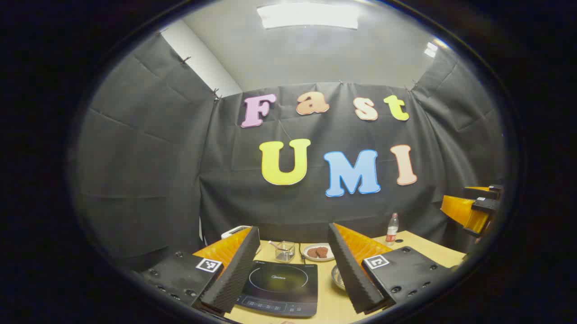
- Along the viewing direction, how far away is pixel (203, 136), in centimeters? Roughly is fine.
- Around 110 cm
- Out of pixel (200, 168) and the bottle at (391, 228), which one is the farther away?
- Pixel (200, 168)
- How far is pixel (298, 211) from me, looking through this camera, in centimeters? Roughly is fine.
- Around 88 cm
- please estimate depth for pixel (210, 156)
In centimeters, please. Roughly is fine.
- Around 106 cm
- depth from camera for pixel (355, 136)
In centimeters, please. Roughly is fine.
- Around 94 cm
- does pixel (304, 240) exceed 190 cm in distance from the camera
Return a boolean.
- False
